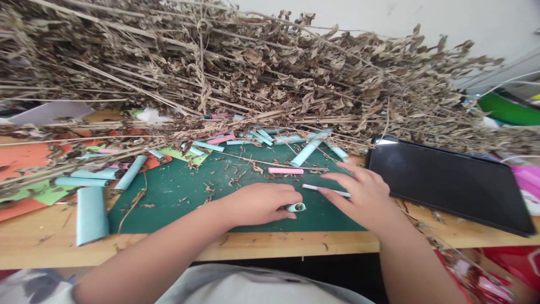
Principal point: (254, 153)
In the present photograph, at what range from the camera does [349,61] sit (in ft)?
0.80

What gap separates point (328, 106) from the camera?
11.54 inches

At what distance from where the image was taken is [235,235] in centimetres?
21.3

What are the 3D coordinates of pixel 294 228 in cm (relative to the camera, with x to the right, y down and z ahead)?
(6.6, 16.6, 22.4)

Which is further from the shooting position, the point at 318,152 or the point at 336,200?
the point at 318,152

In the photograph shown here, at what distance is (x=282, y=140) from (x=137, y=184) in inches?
12.30

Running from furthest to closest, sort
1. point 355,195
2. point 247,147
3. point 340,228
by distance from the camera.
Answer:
point 247,147 → point 340,228 → point 355,195

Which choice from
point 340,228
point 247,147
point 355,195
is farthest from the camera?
point 247,147

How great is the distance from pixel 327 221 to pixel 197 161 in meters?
0.29

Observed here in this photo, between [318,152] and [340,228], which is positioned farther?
[318,152]

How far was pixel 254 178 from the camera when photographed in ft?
0.89

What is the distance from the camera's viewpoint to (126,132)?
0.29m

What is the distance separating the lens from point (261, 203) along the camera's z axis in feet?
0.56

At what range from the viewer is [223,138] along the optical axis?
1.039 feet

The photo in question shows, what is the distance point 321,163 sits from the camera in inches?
12.16

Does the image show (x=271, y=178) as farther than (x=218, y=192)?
Yes

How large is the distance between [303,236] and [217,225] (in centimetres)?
15.1

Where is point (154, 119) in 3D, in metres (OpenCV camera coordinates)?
(-0.241, -0.106, 0.322)

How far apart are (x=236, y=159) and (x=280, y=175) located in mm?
105

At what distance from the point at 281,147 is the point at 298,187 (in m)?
0.13

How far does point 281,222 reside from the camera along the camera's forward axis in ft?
0.74

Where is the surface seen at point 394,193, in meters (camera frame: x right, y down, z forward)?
(0.287, 0.108, 0.276)

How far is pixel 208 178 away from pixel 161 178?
0.09 metres
